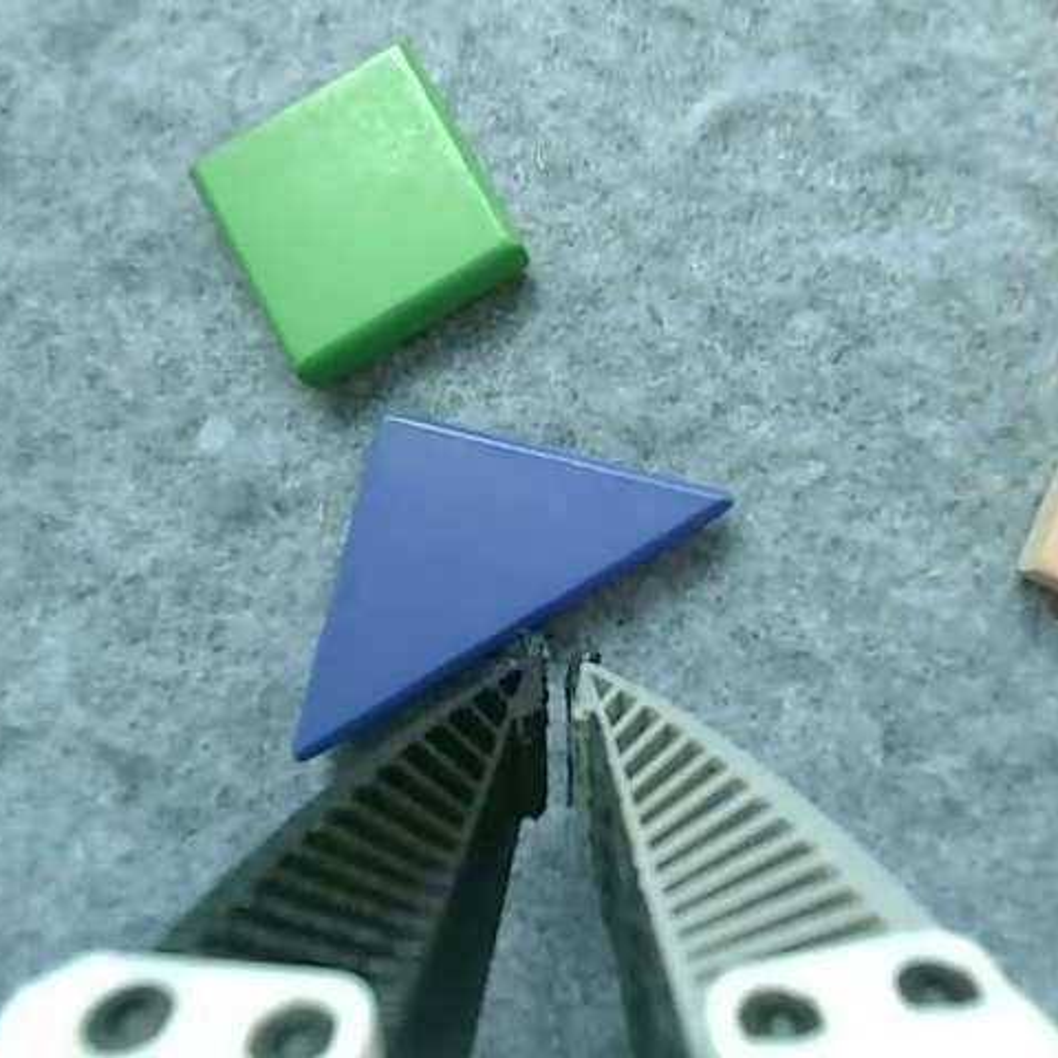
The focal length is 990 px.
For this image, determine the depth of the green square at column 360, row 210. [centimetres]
It's about 13.4 cm away.
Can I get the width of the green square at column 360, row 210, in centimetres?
It measures about 3.5 cm.
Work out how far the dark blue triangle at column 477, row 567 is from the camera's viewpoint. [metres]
It's 0.127 m away.
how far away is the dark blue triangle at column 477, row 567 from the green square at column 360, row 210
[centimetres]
approx 5.1 cm
